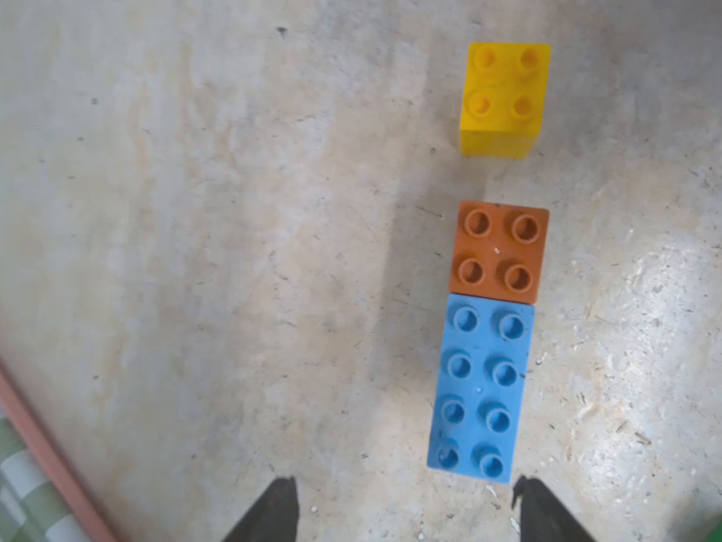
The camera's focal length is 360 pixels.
Operator: Of the two, the spot at (327, 88) and the spot at (132, 260), which is closest to the camera?
Robot: spot at (327, 88)
Operator: What's the camera depth reading for the spot at (177, 341), in cm? Just the number.
Robot: 22.2
Operator: Tell me how far into the scene the spot at (304, 7) sits, measured from the camera. I need it in cm. Just the number.
Robot: 19.3
Operator: Which one is more in the foreground, the spot at (277, 473) or the spot at (606, 208)?
Robot: spot at (606, 208)
Operator: Camera distance of the spot at (151, 215), in cm? Just the number.
Robot: 22.2
Operator: What's the length of the vector from the spot at (177, 341) to the spot at (327, 88), in cm? Just the number.
Robot: 15.9
